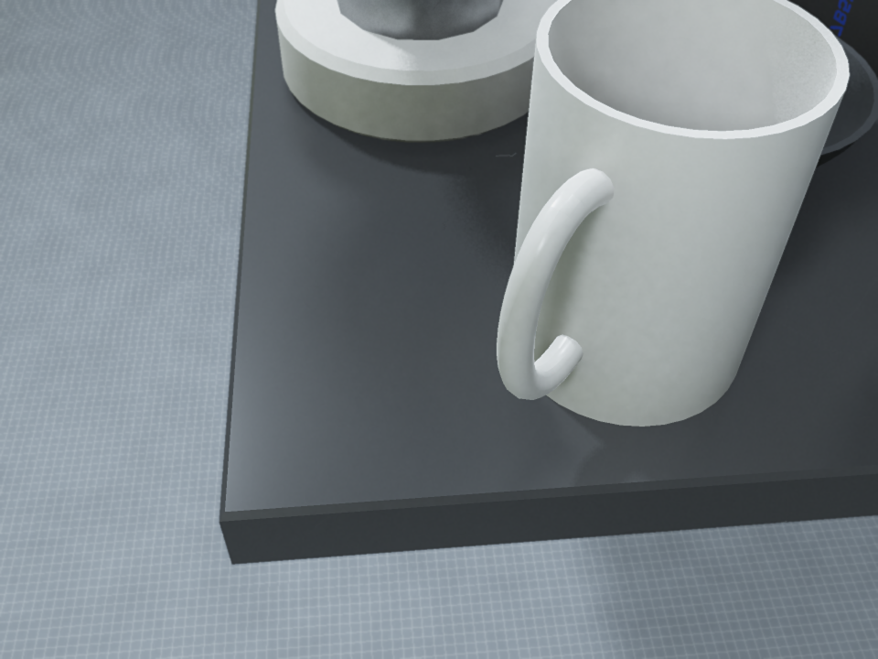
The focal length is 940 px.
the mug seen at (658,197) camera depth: 23.6 cm.
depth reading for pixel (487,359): 32.2 cm.
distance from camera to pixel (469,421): 30.4 cm.
